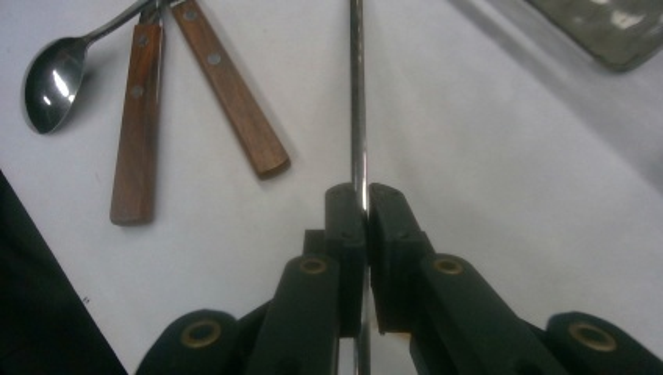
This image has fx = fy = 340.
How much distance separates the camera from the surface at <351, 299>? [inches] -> ~3.0 inches
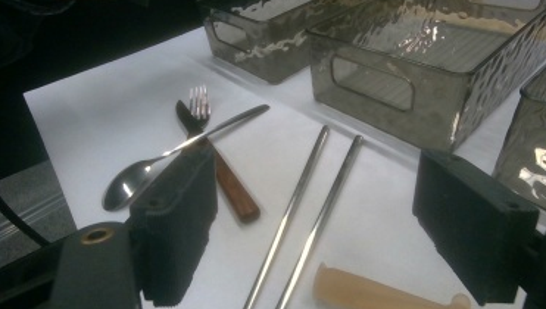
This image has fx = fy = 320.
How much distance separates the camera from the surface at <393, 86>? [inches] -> ~10.3 inches
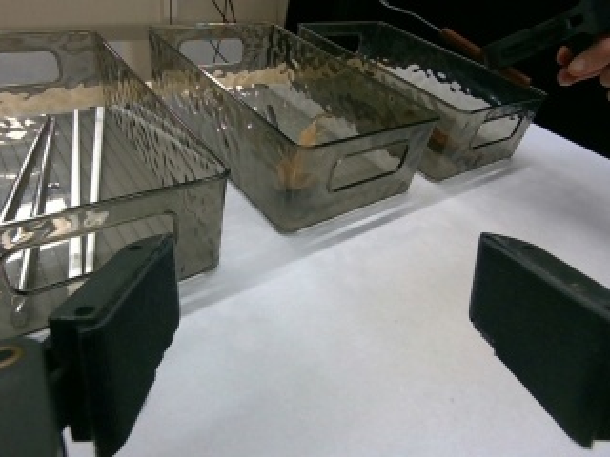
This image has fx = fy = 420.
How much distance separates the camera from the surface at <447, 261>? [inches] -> ~12.8 inches
